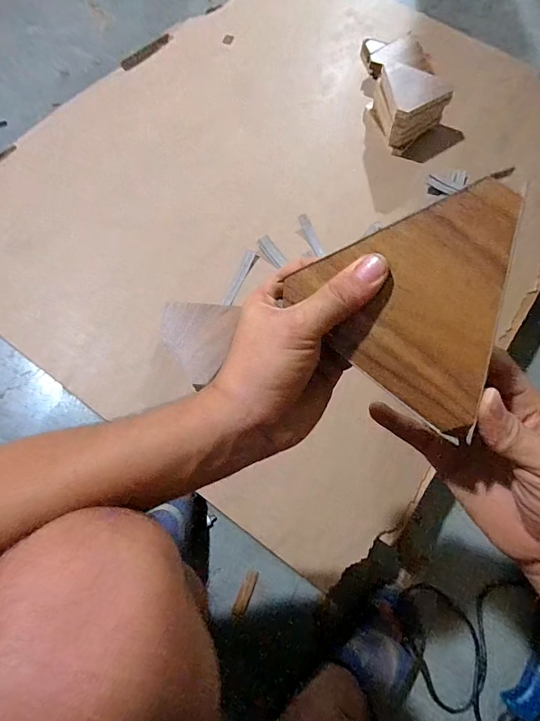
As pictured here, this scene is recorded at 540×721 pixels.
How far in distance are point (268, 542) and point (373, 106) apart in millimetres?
874

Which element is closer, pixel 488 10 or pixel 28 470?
pixel 28 470

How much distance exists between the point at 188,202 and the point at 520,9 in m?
1.322

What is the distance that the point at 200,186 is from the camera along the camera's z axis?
2.477 feet

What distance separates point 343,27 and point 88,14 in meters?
0.716

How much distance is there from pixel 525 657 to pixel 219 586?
0.481 m

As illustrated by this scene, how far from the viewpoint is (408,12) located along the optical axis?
3.217 feet

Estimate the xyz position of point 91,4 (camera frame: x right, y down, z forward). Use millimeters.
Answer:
(-507, -1013, 1116)

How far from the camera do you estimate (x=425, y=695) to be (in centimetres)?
57.6

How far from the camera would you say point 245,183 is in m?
0.762

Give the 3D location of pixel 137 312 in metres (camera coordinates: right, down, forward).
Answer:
(-0.214, -0.078, 0.633)

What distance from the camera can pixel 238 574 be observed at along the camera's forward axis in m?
0.616

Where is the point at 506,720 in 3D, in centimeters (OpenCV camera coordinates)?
(34.8, 52.8, 57.6)

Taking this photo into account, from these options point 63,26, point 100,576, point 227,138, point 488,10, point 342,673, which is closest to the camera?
point 100,576

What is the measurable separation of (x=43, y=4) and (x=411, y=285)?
59.40 inches

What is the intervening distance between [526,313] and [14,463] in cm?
78.7

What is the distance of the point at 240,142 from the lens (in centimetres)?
78.7

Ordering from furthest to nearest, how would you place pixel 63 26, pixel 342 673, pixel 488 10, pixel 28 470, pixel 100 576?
pixel 488 10
pixel 63 26
pixel 342 673
pixel 28 470
pixel 100 576

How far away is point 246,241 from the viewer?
721 mm

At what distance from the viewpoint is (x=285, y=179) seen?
76.3 centimetres

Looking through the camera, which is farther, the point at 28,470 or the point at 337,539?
the point at 337,539

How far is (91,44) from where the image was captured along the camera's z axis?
105.0cm

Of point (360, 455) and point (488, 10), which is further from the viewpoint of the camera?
point (488, 10)
